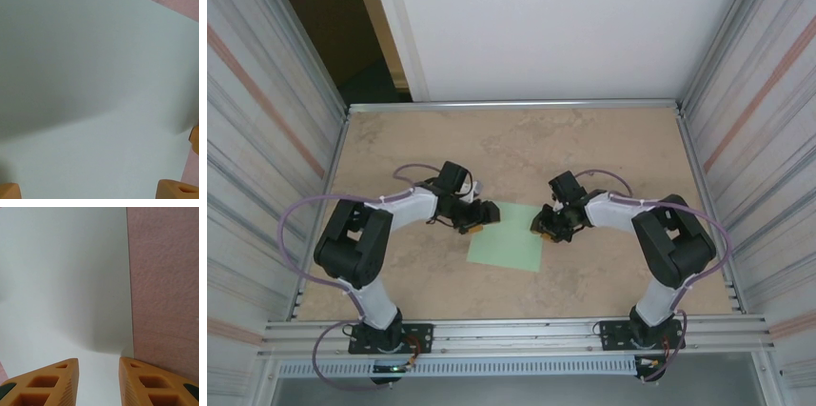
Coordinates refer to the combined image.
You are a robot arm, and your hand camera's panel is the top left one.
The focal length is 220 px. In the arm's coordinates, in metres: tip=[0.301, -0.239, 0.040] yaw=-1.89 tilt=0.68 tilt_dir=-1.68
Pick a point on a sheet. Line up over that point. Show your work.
Sheet: at (76, 90)
Where the gripper would land: (57, 165)
Offset right in the picture ≈ 0.012 m
Offset up in the picture ≈ 0.038 m
Picture right, in the arm's axes = (cos(yaw), sin(yaw)) = (cos(-1.89), sin(-1.89)) = (-0.314, -0.949)
Picture up, in the arm's axes = (-sin(yaw), cos(yaw)) = (0.949, -0.314)
Move = offset right × picture right + offset up × picture up = 0.012 × (-0.314, -0.949) + 0.038 × (0.949, -0.314) = (0.032, -0.023) m
New position = tip + move = (0.301, -0.239) + (0.032, -0.023) = (0.333, -0.262) m
Distance to move = √(0.032² + (-0.023)²) = 0.039 m
Lined up before the move (within 0.02 m)? 0.039 ≥ 0.02, so no
